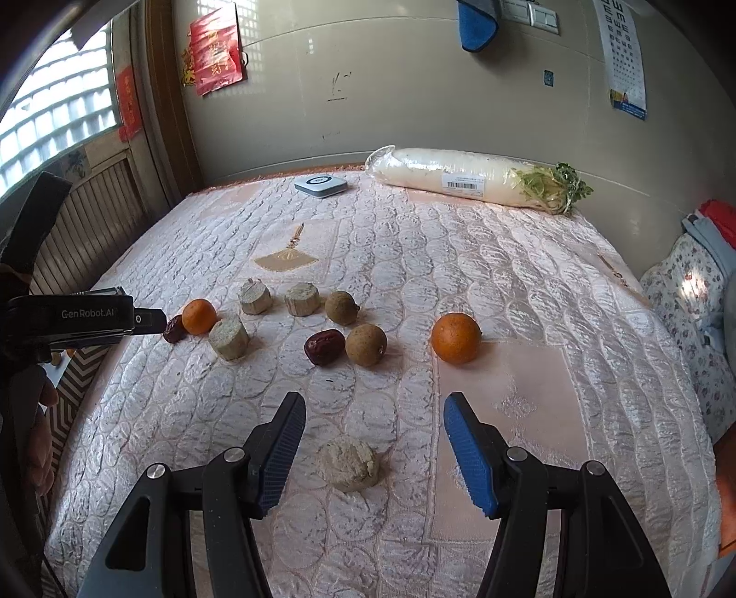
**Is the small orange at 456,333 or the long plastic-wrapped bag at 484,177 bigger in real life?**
long plastic-wrapped bag

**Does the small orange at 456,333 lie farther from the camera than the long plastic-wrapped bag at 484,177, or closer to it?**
closer

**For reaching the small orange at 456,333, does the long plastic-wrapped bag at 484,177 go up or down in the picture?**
down

